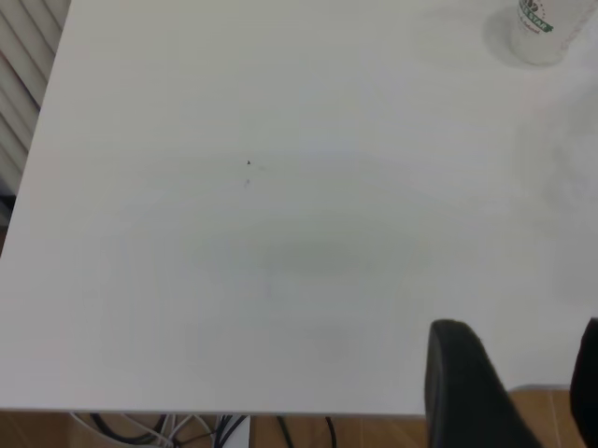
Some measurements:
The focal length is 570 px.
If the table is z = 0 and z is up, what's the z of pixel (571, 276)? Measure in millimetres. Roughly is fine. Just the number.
0
